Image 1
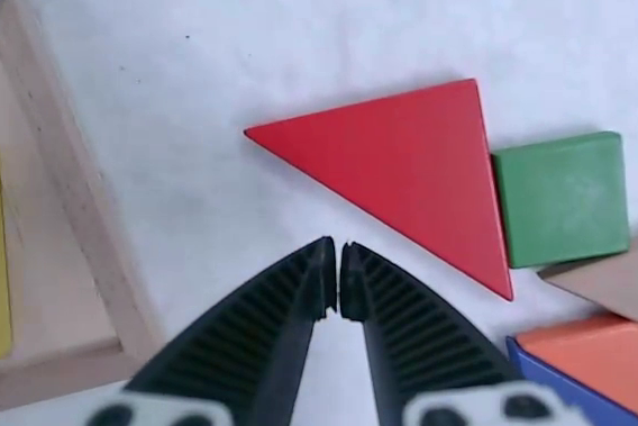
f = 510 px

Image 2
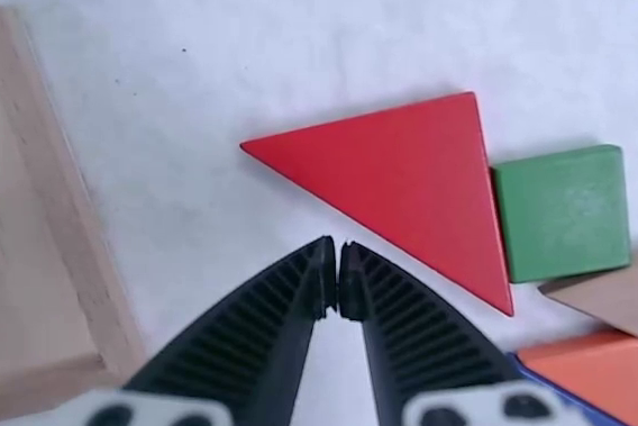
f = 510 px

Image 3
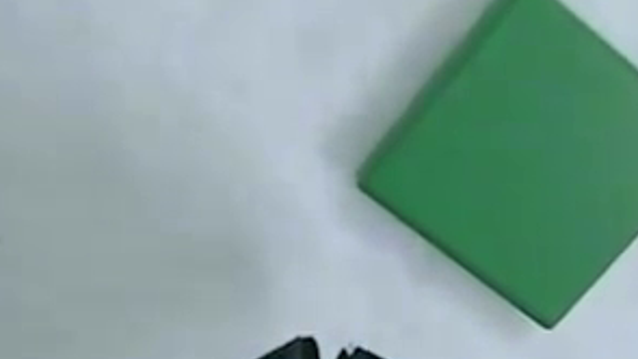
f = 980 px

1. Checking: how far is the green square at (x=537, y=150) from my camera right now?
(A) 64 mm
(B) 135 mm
(B)
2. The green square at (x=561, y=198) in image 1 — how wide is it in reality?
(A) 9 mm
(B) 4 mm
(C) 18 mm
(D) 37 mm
(D)
